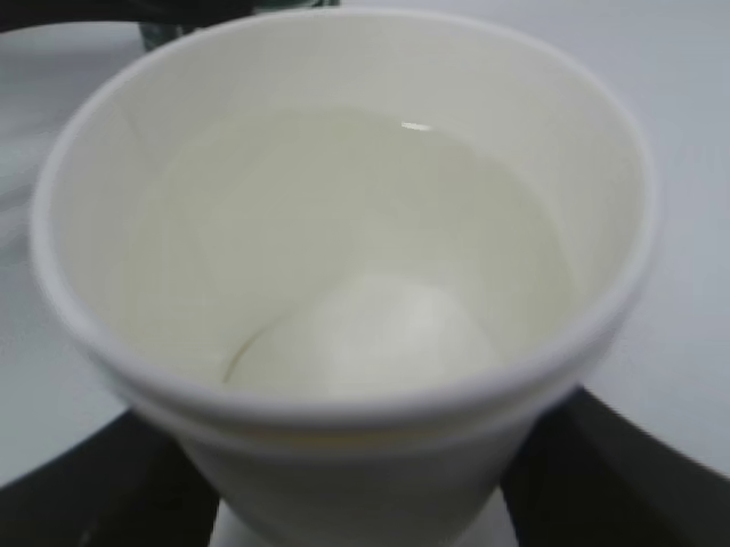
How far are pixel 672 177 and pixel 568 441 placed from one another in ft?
0.60

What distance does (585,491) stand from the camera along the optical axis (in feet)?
0.26

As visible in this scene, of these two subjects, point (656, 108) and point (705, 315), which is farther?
point (656, 108)

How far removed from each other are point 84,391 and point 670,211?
20.5cm

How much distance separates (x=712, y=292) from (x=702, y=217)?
4.0 centimetres

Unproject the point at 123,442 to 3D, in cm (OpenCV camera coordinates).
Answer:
(-3.4, 2.6, 7.8)

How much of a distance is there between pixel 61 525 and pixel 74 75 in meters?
0.26

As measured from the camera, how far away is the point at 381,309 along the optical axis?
0.475 feet

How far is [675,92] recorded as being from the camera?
0.28m

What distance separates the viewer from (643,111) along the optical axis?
26.6cm

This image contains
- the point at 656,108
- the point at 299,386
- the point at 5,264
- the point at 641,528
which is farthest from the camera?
the point at 656,108

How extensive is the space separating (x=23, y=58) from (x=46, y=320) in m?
0.18

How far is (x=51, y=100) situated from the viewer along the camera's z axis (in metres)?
0.25

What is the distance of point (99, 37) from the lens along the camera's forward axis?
0.30 metres

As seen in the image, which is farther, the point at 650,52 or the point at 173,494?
the point at 650,52

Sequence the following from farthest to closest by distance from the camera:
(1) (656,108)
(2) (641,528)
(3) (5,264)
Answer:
(1) (656,108), (3) (5,264), (2) (641,528)

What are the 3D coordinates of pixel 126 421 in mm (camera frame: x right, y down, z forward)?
(-36, 25, 84)

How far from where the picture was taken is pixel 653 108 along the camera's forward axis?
0.27 m

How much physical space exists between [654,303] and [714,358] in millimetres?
23

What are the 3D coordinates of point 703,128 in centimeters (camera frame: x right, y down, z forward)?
(15.3, -5.7, 25.8)

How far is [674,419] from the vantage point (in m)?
0.15

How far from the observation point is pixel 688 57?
31.0 centimetres

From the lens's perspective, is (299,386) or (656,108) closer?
(299,386)
